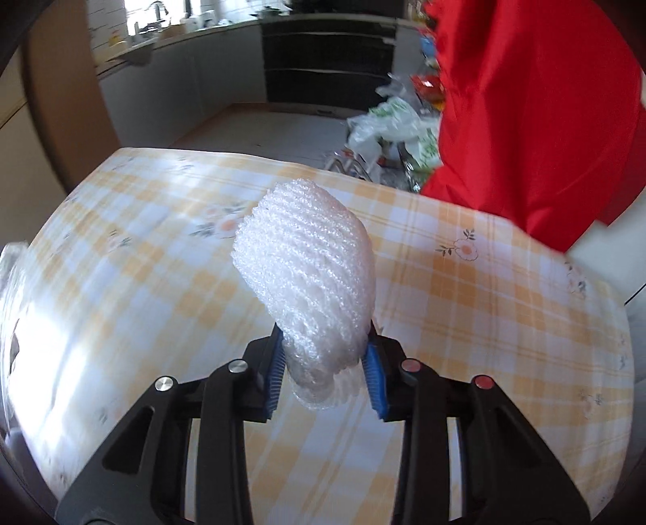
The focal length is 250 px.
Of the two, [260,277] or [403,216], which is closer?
[260,277]

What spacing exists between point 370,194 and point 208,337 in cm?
23.5

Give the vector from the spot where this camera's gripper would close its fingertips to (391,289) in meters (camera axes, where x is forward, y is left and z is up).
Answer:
(0.084, -0.059, 0.010)

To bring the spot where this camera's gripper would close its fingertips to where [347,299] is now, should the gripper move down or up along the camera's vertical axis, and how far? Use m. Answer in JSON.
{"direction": "up", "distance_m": 0.020}

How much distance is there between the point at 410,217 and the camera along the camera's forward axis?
267 millimetres

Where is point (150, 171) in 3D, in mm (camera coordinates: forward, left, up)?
(342, 306, 153)

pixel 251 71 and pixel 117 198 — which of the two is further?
pixel 251 71

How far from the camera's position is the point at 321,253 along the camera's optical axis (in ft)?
0.361

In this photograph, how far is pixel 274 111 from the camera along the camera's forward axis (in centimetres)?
164.5

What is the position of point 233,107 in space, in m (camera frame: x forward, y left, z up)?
(1.653, 0.728, 1.229)

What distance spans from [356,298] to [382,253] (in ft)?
0.477

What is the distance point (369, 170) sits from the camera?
901 mm

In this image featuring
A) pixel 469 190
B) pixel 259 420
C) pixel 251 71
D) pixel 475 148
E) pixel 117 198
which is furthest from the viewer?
pixel 251 71

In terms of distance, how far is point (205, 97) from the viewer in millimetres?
1357

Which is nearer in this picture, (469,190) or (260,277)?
(260,277)

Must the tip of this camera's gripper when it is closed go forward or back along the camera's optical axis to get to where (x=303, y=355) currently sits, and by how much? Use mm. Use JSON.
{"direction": "back", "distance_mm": 34}

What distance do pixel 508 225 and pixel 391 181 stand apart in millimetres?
700

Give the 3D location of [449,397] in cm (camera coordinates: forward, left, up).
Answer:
(6.7, -4.2, -4.7)

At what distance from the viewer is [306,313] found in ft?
0.320

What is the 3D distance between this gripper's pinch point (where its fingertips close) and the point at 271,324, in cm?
7.9

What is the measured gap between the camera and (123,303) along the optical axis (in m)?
0.195

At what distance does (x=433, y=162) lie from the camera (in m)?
0.684

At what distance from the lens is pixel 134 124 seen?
0.916 meters

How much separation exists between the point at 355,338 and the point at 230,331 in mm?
130

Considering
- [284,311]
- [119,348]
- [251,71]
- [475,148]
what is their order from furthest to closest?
[251,71], [475,148], [119,348], [284,311]

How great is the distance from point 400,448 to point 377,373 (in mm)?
117

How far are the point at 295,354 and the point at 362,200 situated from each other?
220mm
